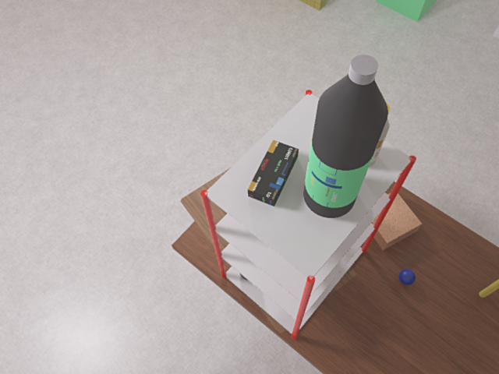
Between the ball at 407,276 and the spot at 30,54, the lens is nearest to the ball at 407,276.
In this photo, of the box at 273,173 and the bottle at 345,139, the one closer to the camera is the bottle.
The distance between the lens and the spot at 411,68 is 2307 millimetres.
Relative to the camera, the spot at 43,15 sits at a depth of 2558 millimetres.
